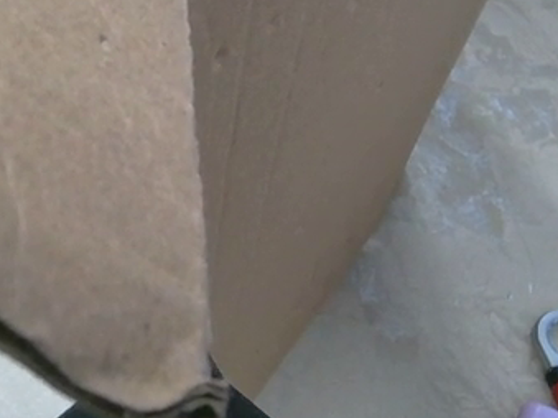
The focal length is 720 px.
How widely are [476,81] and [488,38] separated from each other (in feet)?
0.131

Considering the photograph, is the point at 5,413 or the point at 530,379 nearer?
the point at 5,413

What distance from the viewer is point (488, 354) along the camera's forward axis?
1.197ft

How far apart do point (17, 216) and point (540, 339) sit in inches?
13.59

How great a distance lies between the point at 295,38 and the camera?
134mm

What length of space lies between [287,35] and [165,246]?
6.8 cm

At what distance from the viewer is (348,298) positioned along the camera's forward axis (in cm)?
37.2

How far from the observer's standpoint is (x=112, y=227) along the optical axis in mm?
67

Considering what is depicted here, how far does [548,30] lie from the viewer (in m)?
0.490

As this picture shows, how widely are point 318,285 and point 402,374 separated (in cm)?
6.8

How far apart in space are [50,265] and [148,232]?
0.013 m

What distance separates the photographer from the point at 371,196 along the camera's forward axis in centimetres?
32.0

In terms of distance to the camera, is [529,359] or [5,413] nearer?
[5,413]

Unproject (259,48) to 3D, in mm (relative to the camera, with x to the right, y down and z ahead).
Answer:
(-4, -27, 122)

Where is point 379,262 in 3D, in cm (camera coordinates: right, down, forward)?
(5.1, 2.8, 38.5)

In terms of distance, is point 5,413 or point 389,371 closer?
point 5,413

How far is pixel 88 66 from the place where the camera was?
7.0cm

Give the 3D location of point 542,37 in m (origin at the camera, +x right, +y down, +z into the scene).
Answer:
(0.167, -0.111, 0.486)

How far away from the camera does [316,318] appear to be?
36.5cm

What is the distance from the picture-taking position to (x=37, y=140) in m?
0.063
